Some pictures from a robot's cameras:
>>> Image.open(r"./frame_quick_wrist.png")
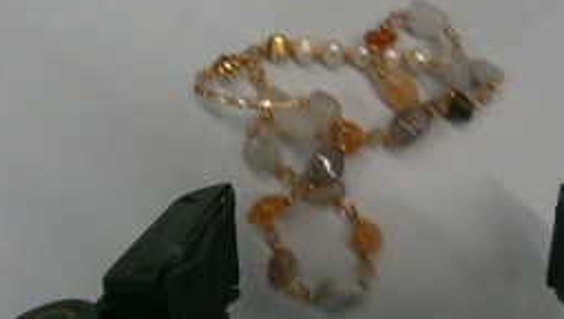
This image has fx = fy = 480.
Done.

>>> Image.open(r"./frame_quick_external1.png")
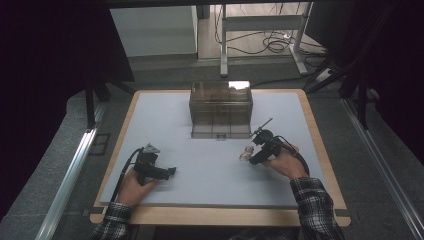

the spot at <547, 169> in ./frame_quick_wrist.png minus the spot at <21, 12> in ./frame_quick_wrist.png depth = -29 mm.
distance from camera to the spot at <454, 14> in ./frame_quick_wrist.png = 118 mm.
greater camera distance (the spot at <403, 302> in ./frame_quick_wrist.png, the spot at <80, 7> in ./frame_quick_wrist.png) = The spot at <80, 7> in ./frame_quick_wrist.png.
